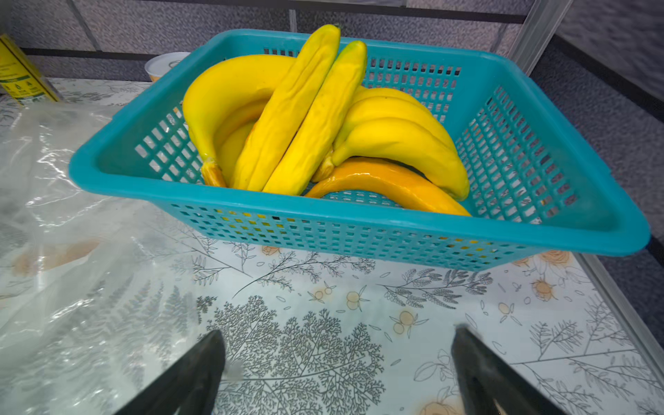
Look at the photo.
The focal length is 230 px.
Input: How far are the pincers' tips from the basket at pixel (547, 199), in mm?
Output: The gap is 209 mm.
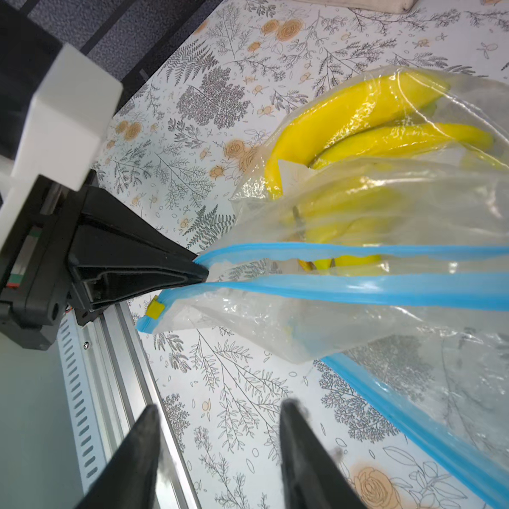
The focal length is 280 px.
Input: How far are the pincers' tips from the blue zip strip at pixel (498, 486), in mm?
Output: The gap is 226 mm.
